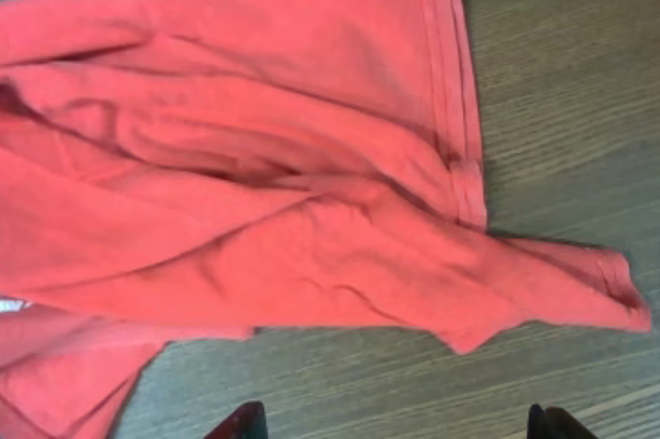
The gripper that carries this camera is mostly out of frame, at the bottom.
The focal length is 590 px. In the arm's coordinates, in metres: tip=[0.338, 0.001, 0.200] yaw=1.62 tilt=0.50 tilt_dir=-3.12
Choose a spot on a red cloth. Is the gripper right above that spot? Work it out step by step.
Red cloth: pixel (159, 152)
Where the gripper would land: (408, 315)
Gap right in the image ≈ -0.132 m
Gap up in the image ≈ 0.084 m
Image right, in the arm's axes = (cos(yaw), sin(yaw)) = (cos(1.62), sin(1.62)) = (-0.049, 0.999)
Image up, in the arm's axes = (-sin(yaw), cos(yaw)) = (-0.999, -0.049)
Move = gap right * image right + gap up * image up = -0.132 * (-0.049, 0.999) + 0.084 * (-0.999, -0.049) = (-0.077, -0.136) m
Goal = tip + move = (0.338, 0.001) + (-0.077, -0.136) = (0.261, -0.135) m
Distance to move = sqrt((-0.077)^2 + (-0.136)^2) = 0.156 m
Lined up (within 0.02 m)? 0.156 >= 0.02, so no
